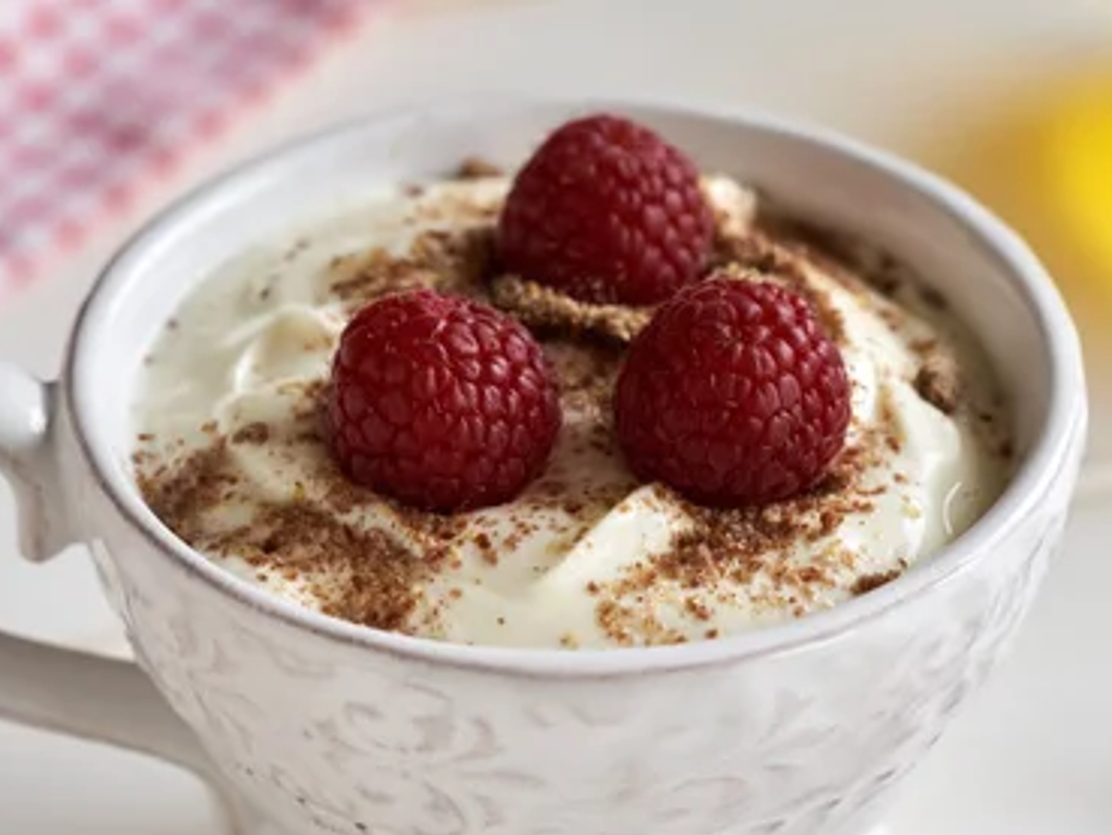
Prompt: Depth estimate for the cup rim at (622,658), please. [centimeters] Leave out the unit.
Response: 34.5

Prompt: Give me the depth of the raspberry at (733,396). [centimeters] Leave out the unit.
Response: 35.9

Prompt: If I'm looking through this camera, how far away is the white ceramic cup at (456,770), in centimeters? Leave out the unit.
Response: 35.3

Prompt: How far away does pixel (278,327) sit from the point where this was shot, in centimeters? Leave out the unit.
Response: 39.0

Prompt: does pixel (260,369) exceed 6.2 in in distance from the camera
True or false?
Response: true

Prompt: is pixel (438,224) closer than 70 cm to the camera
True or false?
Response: true

